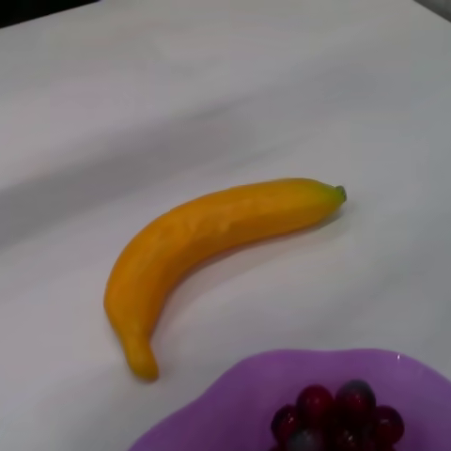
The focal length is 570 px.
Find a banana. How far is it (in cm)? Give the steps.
Pixel: (210, 250)
Edges: (115, 334), (285, 178)
Span in the image = √((285 − 115)² + (334 − 178)²) = 231 px
True span ≈ 15.7 cm
Distance from the camera = focal length × true span ÷ span in the image = 570 × 15.7 ÷ 231 = 38.7 cm
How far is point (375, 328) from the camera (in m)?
0.362
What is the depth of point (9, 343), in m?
0.349
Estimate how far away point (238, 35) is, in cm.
60.3
